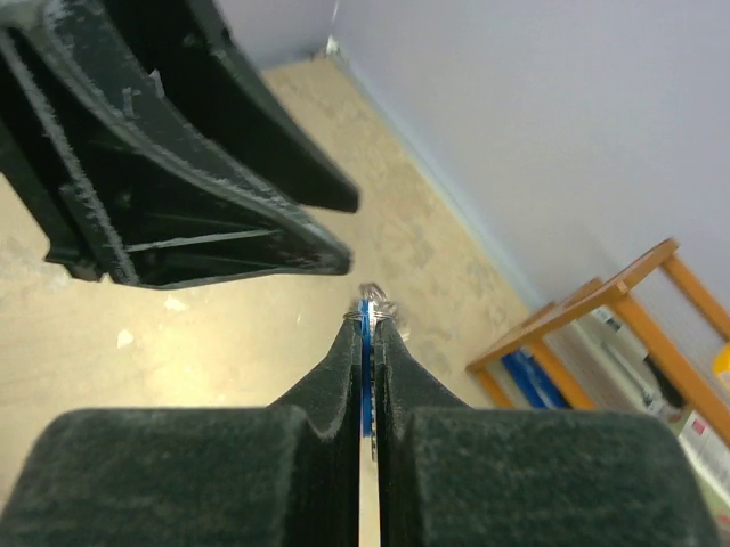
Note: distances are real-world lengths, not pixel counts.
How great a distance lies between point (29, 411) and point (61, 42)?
0.54 metres

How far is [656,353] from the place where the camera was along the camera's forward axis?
0.38 m

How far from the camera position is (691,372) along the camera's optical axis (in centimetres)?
37.5

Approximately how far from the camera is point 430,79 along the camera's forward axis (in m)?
0.72

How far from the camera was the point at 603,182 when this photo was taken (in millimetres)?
568

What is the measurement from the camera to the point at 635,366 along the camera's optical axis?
49.9cm

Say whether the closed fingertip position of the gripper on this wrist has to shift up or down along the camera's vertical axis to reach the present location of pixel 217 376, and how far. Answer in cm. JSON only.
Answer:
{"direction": "down", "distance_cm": 10.4}

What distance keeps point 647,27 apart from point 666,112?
0.09 meters

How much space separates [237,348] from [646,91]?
1.850 ft

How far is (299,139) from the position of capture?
173 mm

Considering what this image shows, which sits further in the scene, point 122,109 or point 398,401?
point 122,109

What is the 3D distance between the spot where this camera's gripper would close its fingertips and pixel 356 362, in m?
0.05

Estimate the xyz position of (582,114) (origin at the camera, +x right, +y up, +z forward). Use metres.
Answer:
(0.261, 0.205, 0.552)

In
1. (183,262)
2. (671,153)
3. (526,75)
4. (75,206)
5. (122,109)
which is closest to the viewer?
(122,109)

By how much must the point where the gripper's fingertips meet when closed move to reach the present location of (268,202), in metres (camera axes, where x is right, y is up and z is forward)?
(-0.033, 0.041, -0.004)

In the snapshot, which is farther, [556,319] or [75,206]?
[556,319]

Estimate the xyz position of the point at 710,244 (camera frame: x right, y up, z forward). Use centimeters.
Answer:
(38.2, 4.0, 50.1)

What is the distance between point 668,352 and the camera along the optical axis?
1.241 ft

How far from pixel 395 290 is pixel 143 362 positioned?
1.145 feet

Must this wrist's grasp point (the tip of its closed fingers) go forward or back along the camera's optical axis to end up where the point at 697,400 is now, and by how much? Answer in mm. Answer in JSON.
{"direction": "forward", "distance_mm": 218}

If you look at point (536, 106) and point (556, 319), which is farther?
point (536, 106)

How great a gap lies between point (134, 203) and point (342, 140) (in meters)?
0.66

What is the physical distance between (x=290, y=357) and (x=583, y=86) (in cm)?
49.7

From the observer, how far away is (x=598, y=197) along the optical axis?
0.58 meters

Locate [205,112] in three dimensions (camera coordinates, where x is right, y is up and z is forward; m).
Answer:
(-0.061, 0.062, 0.164)

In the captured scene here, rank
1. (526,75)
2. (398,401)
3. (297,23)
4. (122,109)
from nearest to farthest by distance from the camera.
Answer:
(398,401) → (122,109) → (526,75) → (297,23)

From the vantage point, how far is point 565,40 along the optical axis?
1.741 feet
